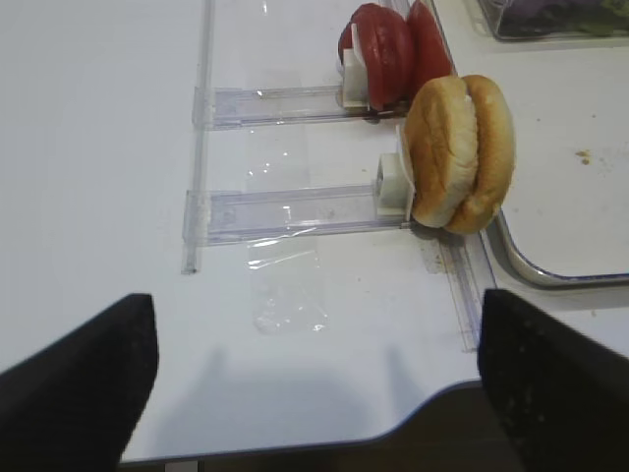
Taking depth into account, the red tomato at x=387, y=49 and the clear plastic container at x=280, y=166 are 4.3in apart.
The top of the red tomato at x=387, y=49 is 2.5in above the table.
